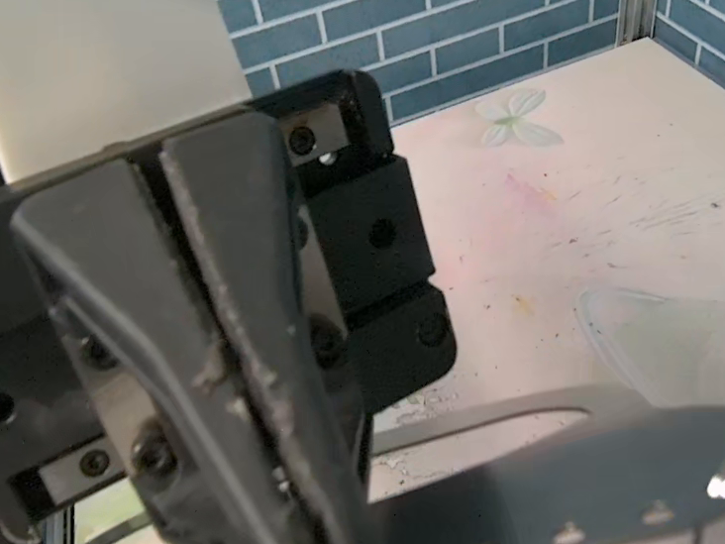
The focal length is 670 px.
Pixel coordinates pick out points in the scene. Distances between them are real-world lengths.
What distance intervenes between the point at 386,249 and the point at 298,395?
0.201ft

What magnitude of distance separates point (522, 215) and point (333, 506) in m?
0.578

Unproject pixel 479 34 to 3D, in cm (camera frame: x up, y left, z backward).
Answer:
(26.7, -14.4, -78.3)

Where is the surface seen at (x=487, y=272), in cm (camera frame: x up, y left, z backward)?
(0.0, -11.3, -58.7)

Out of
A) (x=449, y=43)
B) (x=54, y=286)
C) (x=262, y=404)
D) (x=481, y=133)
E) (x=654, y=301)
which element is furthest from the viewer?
(x=449, y=43)

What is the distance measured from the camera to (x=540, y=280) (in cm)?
57.0

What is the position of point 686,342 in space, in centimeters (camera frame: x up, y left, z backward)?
(-4.9, -24.9, -50.6)

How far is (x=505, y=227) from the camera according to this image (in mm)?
621

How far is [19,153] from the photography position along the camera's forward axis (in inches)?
4.49

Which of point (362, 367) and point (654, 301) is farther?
point (654, 301)

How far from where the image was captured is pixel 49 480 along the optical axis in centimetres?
12.6

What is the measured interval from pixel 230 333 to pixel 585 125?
68.2cm

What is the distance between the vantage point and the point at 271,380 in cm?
8.2

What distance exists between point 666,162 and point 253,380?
651mm

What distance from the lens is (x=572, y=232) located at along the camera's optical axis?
601mm

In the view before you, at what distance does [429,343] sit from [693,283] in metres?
0.471

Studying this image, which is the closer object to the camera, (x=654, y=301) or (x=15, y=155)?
(x=15, y=155)

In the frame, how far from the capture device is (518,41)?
806 millimetres

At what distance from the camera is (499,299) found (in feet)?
1.852

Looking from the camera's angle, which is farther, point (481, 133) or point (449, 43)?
point (449, 43)

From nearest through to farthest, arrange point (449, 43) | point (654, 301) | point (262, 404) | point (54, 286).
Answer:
point (262, 404), point (54, 286), point (654, 301), point (449, 43)

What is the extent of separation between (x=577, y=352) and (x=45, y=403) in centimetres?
45.9

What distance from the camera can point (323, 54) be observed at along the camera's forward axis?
2.414 ft
